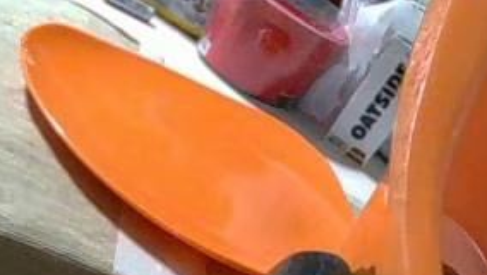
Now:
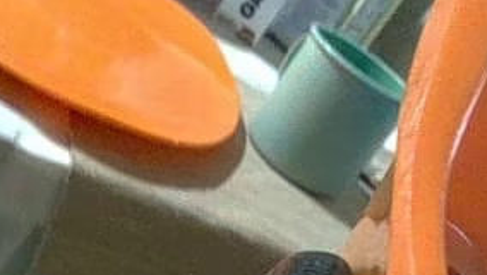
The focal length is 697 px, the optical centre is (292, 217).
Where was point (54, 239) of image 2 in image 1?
out of view
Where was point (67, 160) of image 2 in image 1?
out of view
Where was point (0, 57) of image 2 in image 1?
[146, 207]
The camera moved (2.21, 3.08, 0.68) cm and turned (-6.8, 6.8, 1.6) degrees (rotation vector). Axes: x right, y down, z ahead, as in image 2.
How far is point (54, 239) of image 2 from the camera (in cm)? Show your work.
Match in image 1: out of view, so can't triangulate
Depth by eye ≈ 32.5 cm
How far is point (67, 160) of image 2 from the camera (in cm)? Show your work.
Match in image 1: out of view, so can't triangulate
Depth by eye ≈ 30.9 cm
